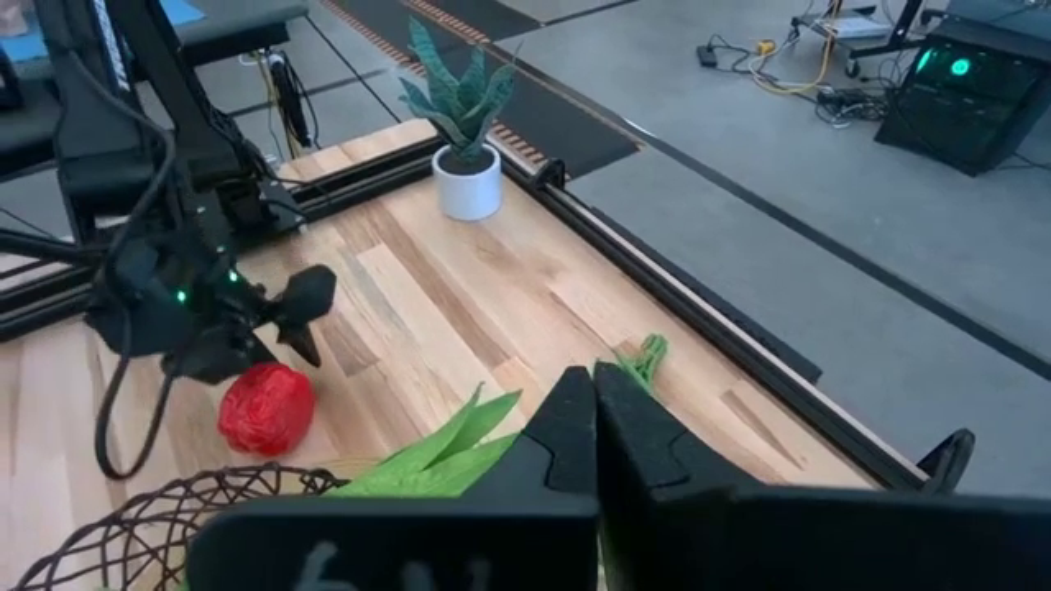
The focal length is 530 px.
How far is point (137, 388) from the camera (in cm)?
57.9
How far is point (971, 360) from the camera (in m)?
1.697
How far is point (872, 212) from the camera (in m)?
2.248
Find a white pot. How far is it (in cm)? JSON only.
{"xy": [468, 191], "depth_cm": 74.8}
